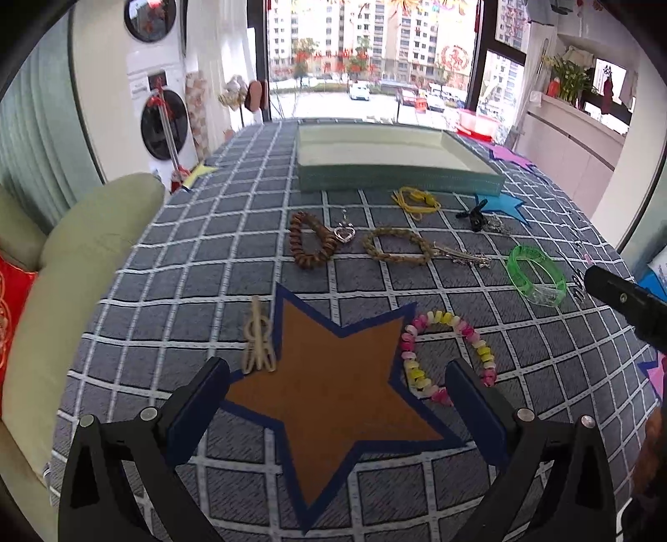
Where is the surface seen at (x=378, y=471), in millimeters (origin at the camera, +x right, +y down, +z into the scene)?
(23, 103, 114)

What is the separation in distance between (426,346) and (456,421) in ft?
0.19

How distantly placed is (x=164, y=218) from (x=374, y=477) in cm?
34.2

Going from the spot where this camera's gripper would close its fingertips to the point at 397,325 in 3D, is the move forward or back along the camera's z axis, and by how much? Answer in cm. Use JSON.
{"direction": "forward", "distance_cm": 4.6}

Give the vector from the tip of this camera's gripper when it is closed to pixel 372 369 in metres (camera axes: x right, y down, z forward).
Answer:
(0.023, 0.018, 0.024)

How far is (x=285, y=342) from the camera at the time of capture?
0.17 meters

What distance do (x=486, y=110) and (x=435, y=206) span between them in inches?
91.25

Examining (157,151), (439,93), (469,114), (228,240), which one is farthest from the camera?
(439,93)

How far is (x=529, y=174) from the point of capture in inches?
16.50

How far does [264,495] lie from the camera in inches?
4.02

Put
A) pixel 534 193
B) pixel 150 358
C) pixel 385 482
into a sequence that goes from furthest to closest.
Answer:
1. pixel 534 193
2. pixel 150 358
3. pixel 385 482

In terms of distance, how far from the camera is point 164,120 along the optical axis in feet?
2.80

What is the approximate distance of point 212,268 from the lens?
8.20 inches

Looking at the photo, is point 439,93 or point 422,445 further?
point 439,93

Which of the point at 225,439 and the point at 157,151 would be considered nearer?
the point at 225,439

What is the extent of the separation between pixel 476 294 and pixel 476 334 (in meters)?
0.05

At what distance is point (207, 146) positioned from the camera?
64.69 inches

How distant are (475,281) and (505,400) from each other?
0.16 metres

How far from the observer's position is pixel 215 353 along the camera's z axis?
6.21 inches

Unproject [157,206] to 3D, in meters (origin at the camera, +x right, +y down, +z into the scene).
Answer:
(-0.430, -0.190, 0.488)

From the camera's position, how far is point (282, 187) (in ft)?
0.98

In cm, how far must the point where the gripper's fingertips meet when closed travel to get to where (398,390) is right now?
5.1

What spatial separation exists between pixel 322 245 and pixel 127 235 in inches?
18.41

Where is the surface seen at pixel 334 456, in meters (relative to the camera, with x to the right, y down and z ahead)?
(-0.001, 0.095, 0.120)

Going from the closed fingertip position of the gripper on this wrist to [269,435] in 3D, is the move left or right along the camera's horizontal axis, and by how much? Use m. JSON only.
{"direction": "left", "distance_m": 0.038}

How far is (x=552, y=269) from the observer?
0.21m

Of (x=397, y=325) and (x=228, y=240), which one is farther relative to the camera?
(x=228, y=240)
